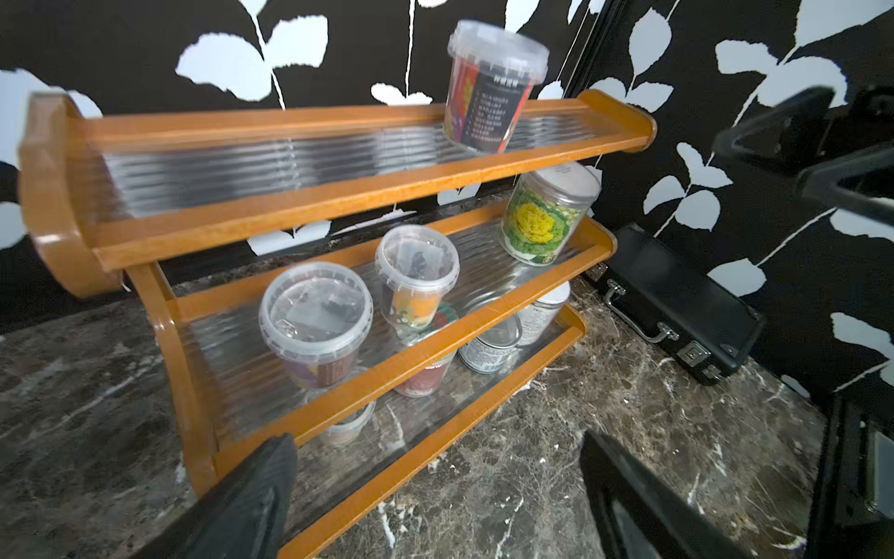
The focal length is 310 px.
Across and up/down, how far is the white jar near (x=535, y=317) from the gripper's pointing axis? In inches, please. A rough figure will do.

Right: 5 inches, down: 6 inches.

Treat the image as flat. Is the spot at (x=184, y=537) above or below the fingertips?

Below.

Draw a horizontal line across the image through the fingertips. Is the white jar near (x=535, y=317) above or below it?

Above.

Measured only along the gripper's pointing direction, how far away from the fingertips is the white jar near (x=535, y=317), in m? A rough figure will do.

~0.29 metres.

